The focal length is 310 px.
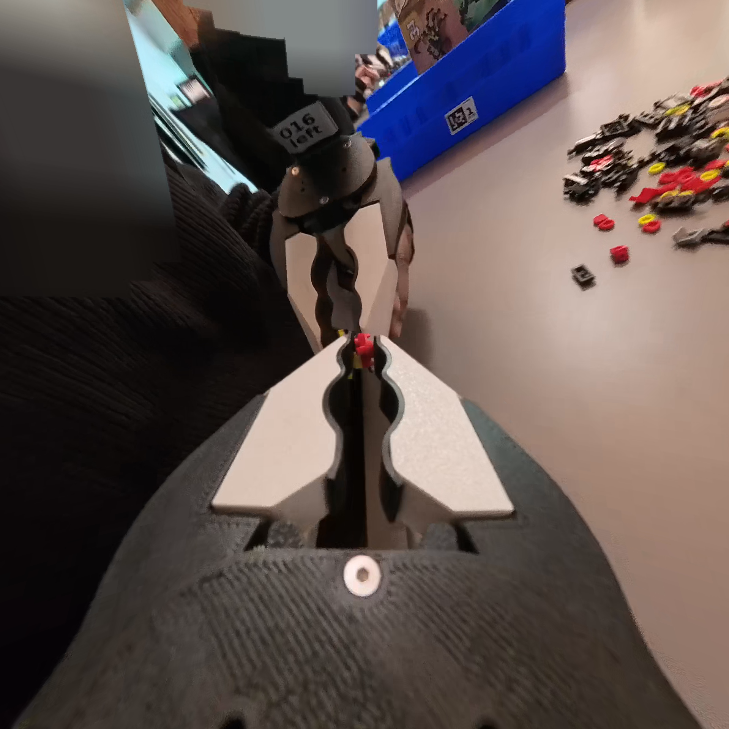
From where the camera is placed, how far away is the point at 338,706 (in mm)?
38

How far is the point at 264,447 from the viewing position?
0.077 metres

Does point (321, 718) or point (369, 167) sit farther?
point (369, 167)

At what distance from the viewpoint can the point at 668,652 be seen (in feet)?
0.339

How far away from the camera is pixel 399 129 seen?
0.458m

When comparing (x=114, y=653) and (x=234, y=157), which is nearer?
(x=114, y=653)

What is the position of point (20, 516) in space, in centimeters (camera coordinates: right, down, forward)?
(-15.6, 6.9, 13.9)

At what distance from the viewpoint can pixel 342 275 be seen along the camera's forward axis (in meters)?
0.237

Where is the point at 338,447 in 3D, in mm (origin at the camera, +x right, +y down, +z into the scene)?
(-6, 21, 77)

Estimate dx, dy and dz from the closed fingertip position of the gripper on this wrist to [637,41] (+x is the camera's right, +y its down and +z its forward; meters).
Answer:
(0.312, -0.355, 0.197)

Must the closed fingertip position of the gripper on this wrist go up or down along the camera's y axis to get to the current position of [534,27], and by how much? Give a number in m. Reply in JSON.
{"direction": "up", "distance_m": 0.392}

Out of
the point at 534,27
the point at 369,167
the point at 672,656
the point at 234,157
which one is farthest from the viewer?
the point at 234,157

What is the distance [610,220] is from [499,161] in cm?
20.5

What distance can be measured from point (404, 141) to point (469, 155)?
0.357ft

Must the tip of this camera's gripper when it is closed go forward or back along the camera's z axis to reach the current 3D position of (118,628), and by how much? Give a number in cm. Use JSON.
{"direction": "back", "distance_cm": 10.5}

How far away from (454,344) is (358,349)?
12.2cm

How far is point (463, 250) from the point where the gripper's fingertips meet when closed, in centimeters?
20.7

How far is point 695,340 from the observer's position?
15.1cm

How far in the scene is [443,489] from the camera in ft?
0.221

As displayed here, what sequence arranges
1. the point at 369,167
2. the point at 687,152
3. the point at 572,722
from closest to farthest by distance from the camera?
the point at 572,722 < the point at 369,167 < the point at 687,152

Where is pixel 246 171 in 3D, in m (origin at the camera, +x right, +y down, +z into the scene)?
(-0.407, -0.666, 1.053)

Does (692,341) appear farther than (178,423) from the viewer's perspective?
No

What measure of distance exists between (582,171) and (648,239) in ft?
0.351

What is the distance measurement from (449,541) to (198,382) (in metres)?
0.220

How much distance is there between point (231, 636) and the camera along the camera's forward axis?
43 millimetres

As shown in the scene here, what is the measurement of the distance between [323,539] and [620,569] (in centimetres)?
15.8

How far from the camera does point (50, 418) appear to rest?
15.1 centimetres
